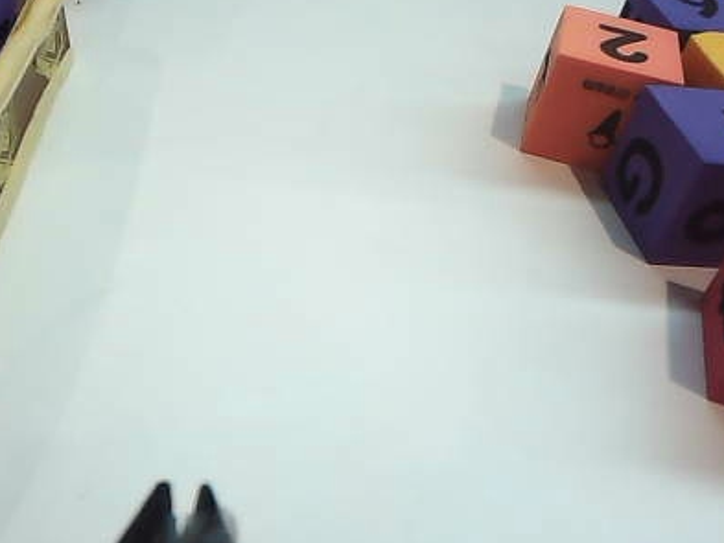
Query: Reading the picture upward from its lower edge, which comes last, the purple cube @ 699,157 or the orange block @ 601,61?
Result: The orange block.
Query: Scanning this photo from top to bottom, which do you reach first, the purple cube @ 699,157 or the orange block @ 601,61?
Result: The orange block.
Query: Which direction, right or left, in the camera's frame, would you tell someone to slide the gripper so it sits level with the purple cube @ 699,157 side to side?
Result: Right.
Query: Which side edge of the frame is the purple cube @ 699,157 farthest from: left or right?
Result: Left.
